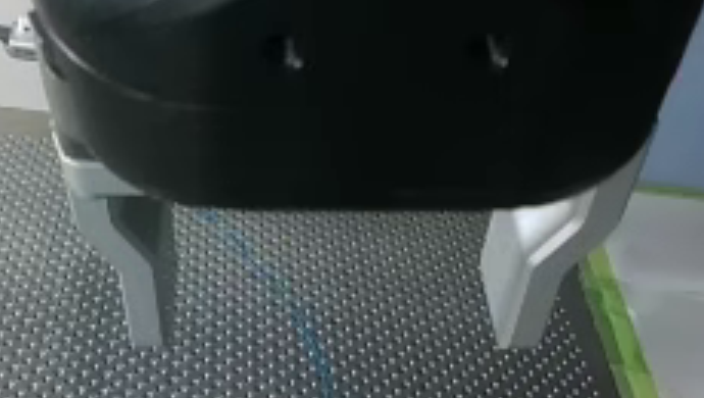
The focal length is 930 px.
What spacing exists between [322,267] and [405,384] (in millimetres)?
176

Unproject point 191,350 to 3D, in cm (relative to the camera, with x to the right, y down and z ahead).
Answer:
(-15.0, 14.1, 85.3)

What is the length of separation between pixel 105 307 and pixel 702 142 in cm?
88.7

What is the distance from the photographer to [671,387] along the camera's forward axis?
952 millimetres

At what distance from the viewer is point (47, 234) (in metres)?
0.945

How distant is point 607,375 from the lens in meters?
0.943

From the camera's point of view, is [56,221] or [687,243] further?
[687,243]

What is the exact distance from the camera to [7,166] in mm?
1027

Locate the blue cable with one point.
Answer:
[277, 292]

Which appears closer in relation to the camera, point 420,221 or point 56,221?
point 56,221

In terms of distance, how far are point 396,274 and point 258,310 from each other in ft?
0.558

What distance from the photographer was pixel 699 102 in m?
1.395

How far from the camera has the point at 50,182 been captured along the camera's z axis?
102.2 cm

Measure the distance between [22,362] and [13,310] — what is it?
6.9 cm

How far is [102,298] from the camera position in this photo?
884 millimetres

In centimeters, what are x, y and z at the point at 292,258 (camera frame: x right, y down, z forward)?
(-6.4, 6.4, 99.5)

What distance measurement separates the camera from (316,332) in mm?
909

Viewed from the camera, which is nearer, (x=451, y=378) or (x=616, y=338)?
(x=451, y=378)
